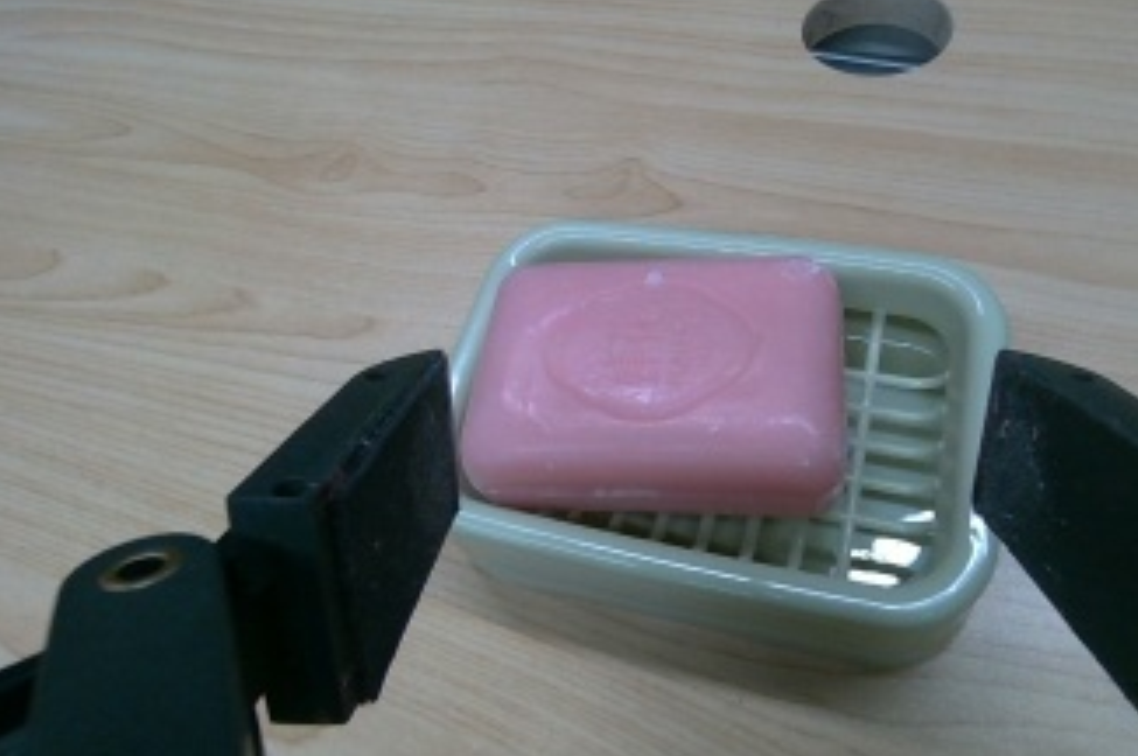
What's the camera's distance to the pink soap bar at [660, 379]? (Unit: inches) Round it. 6
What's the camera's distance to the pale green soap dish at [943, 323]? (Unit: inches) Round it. 7
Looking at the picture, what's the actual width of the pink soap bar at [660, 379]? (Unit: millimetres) 54
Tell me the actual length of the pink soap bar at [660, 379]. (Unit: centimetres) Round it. 8
